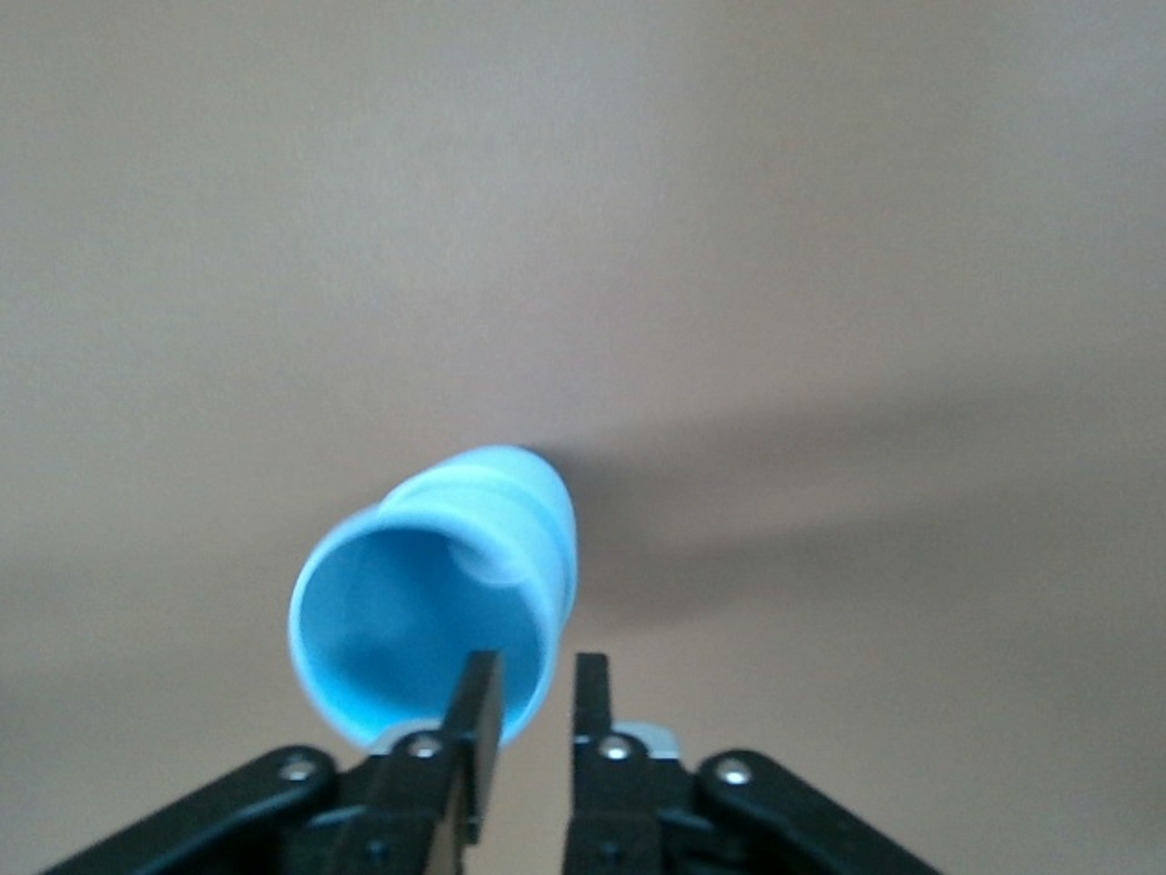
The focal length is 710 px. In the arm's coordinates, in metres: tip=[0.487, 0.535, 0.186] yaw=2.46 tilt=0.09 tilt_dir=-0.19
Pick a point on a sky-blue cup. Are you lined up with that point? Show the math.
Sky-blue cup: at (460, 566)
Where the gripper would land: (561, 618)
Gap right in the picture ~ -0.058 m
Gap up in the picture ~ -0.021 m (measured parallel to the ground, though from here the point appears above the landing spot)
Picture right, in the arm's axes = (cos(yaw), sin(yaw)) = (cos(2.46), sin(2.46)) = (-0.777, 0.630)
Picture up, in the arm's axes = (-sin(yaw), cos(yaw)) = (-0.630, -0.777)
Move = gap right * picture right + gap up * picture up = -0.058 * (-0.777, 0.630) + (-0.021) * (-0.630, -0.777) = (0.058, -0.020) m
Target = tip + move = (0.487, 0.535) + (0.058, -0.020) = (0.545, 0.515) m
Distance to move = sqrt(0.058**2 + (-0.020)**2) = 0.061 m
Lined up (within 0.02 m)? 0.061 >= 0.02, so no
